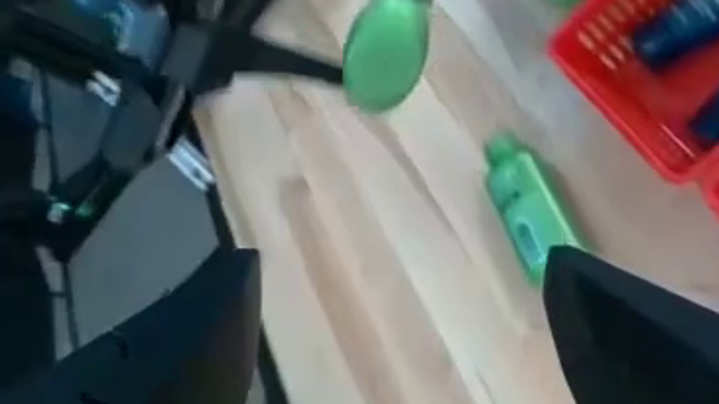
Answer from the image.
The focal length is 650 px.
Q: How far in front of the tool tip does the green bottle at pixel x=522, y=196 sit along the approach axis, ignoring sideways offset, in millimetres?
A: roughly 250 mm
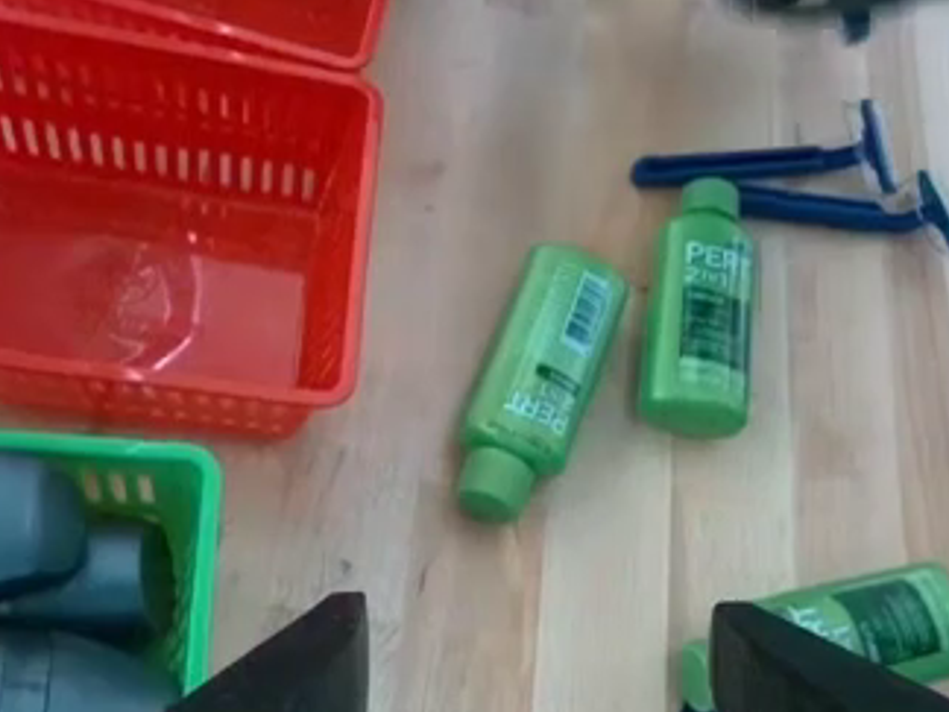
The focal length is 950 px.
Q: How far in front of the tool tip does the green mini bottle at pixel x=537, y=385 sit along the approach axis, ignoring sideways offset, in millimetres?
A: roughly 197 mm
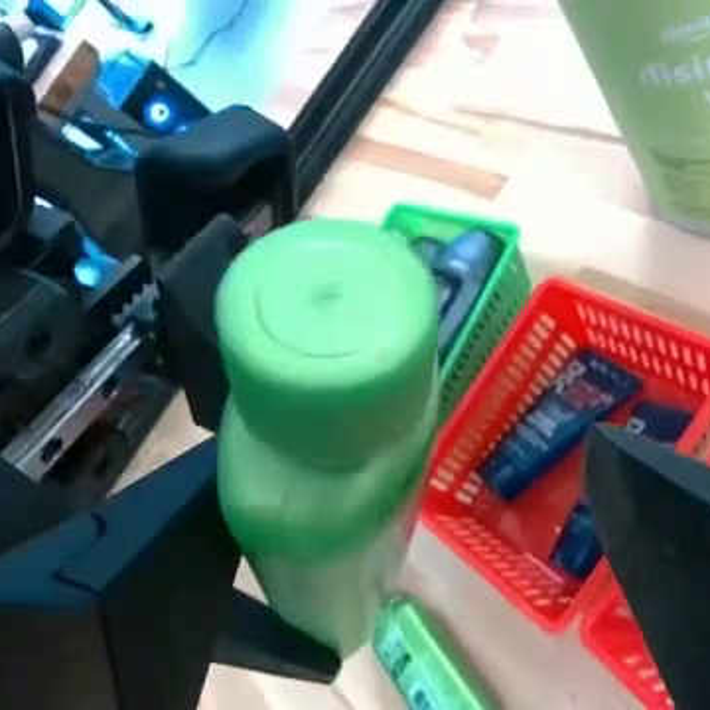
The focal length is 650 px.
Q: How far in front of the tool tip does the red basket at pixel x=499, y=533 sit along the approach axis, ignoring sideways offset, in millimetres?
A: roughly 217 mm
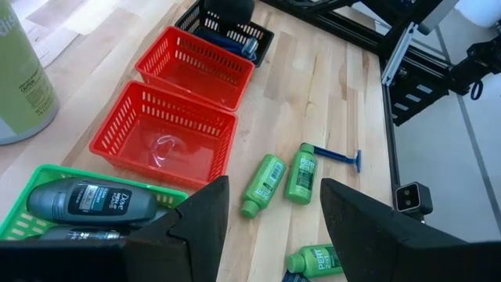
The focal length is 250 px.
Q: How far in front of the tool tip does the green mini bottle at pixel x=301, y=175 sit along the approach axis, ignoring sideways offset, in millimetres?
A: roughly 246 mm
